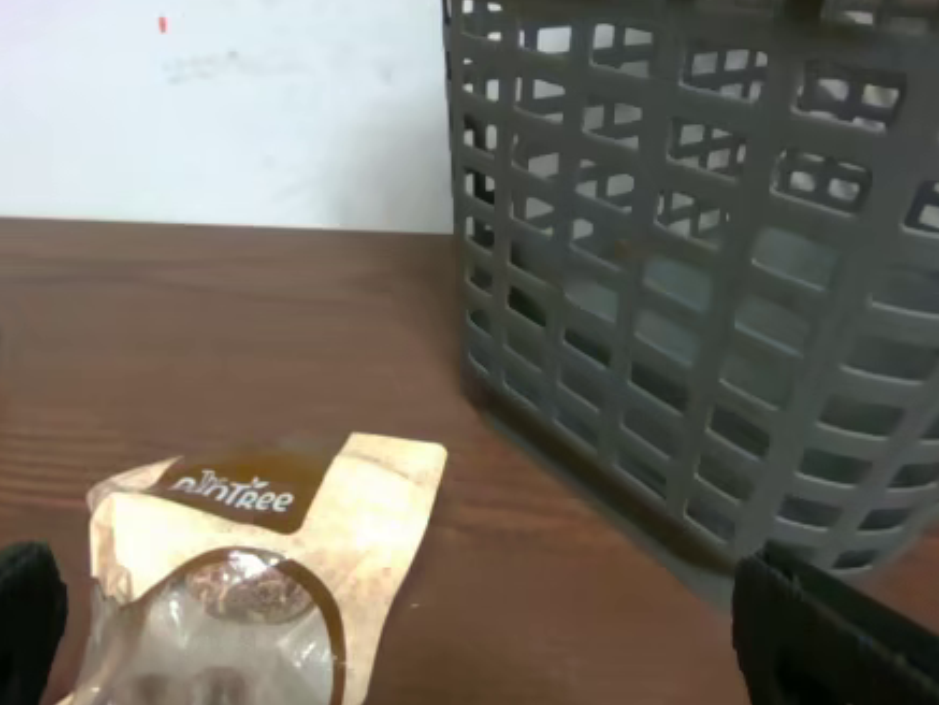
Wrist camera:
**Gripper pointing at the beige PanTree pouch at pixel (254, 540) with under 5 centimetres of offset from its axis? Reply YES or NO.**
NO

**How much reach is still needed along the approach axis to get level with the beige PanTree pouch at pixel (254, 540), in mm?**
128 millimetres

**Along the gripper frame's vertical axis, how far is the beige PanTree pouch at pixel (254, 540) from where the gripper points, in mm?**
down: 109 millimetres

